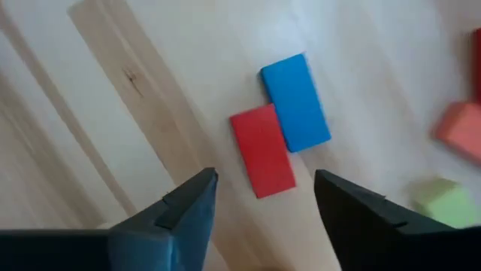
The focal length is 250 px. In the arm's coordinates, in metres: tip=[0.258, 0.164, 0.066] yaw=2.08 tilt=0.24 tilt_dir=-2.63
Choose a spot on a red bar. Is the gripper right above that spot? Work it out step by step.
Red bar: at (261, 150)
Spot straight below the gripper: (259, 154)
Error right in the image ≈ 0.001 m
Error up in the image ≈ 0.003 m
Image right, in the arm's axes = (cos(yaw), sin(yaw)) = (cos(2.08), sin(2.08)) = (-0.487, 0.873)
Image up, in the arm's axes = (-sin(yaw), cos(yaw)) = (-0.873, -0.487)
Move = error right × image right + error up × image up = 0.001 × (-0.487, 0.873) + 0.003 × (-0.873, -0.487) = (-0.003, -0.001) m
New position = tip + move = (0.258, 0.164) + (-0.003, -0.001) = (0.255, 0.163) m
Distance to move = √((-0.003)² + (-0.001)²) = 0.003 m
Lined up (within 0.02 m)? 0.003 < 0.02, so yes
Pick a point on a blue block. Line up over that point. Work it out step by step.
Blue block: at (295, 102)
Spot straight below the gripper: (259, 154)
Error right in the image ≈ 0.024 m
Error up in the image ≈ 0.036 m
Image right, in the arm's axes = (cos(yaw), sin(yaw)) = (cos(2.08), sin(2.08)) = (-0.487, 0.873)
Image up, in the arm's axes = (-sin(yaw), cos(yaw)) = (-0.873, -0.487)
Move = error right × image right + error up × image up = 0.024 × (-0.487, 0.873) + 0.036 × (-0.873, -0.487) = (-0.043, 0.003) m
New position = tip + move = (0.258, 0.164) + (-0.043, 0.003) = (0.215, 0.167) m
Distance to move = √((-0.043)² + 0.003²) = 0.043 m
Lined up to begin with (within 0.02 m)? 0.043 ≥ 0.02, so no
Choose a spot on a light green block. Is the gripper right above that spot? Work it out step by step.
Light green block: at (445, 202)
Spot straight below the gripper: (259, 154)
Error right in the image ≈ 0.142 m
Error up in the image ≈ -0.039 m
Image right, in the arm's axes = (cos(yaw), sin(yaw)) = (cos(2.08), sin(2.08)) = (-0.487, 0.873)
Image up, in the arm's axes = (-sin(yaw), cos(yaw)) = (-0.873, -0.487)
Move = error right × image right + error up × image up = 0.142 × (-0.487, 0.873) + (-0.039) × (-0.873, -0.487) = (-0.035, 0.143) m
New position = tip + move = (0.258, 0.164) + (-0.035, 0.143) = (0.223, 0.307) m
Distance to move = √((-0.035)² + 0.143²) = 0.147 m
Lined up (within 0.02 m)? 0.147 ≥ 0.02, so no
